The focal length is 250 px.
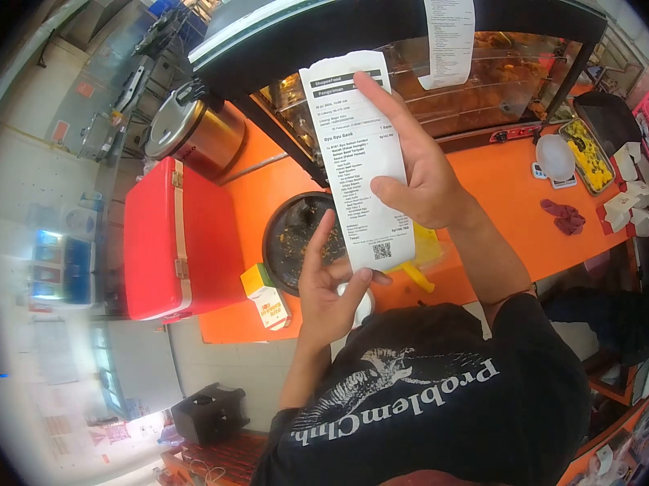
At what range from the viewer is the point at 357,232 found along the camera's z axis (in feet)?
0.90

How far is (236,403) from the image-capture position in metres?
1.64

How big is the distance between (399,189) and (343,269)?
5.53 inches

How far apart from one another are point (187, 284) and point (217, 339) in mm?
452

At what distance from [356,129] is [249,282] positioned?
0.74 m

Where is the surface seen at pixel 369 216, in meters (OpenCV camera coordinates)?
(0.048, -0.028, 0.264)

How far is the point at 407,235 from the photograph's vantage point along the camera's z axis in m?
0.27

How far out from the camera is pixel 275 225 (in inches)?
34.50

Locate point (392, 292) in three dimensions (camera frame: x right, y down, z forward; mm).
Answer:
(211, 153, 744)

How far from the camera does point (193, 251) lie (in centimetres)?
67.1

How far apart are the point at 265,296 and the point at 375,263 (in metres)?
0.64

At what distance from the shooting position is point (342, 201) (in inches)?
10.15

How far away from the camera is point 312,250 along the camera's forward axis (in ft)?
0.97

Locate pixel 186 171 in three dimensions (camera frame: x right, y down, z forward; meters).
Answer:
(-0.524, -0.275, 0.816)

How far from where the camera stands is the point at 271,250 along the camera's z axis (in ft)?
2.83

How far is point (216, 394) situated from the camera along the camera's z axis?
1659mm
